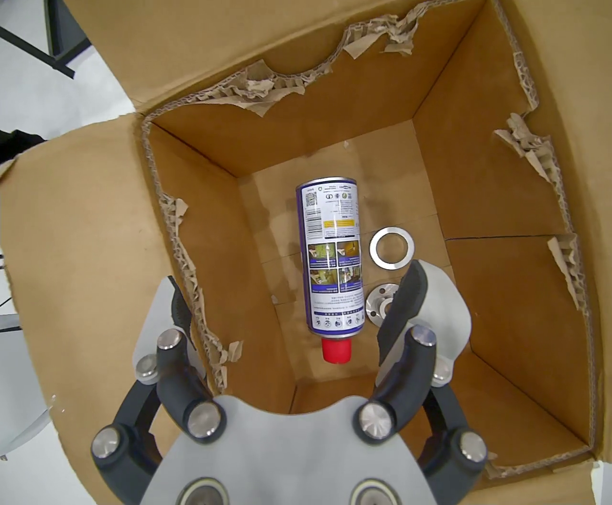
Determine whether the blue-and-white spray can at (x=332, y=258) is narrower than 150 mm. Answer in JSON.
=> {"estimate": true}
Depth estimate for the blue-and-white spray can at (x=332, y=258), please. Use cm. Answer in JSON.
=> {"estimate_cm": 23.2}
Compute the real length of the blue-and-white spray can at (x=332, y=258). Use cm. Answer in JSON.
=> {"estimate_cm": 19.7}
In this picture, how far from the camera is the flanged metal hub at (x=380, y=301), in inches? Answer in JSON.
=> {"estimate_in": 11.0}
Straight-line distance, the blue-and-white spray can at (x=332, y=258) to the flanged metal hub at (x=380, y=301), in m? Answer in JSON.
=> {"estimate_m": 0.095}
